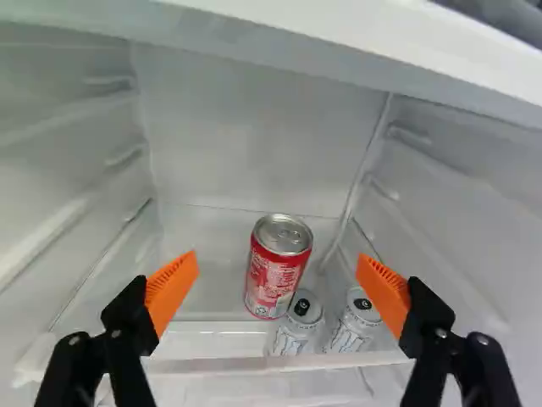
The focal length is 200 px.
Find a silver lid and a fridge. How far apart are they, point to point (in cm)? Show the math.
Silver lid: pixel (284, 235), depth ≈ 18.5 cm
Fridge: pixel (164, 123), depth ≈ 31.1 cm
Difference in the image plane ≈ 24.2 cm
Depth difference = 31.1 - 18.5 = 12.6 cm
Total distance = sqrt(difference in the image plane^2 + depth difference^2) = sqrt(24.2^2 + 12.6^2) = 27.3 cm
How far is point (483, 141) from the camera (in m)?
0.19
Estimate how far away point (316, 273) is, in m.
0.47
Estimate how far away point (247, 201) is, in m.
0.38
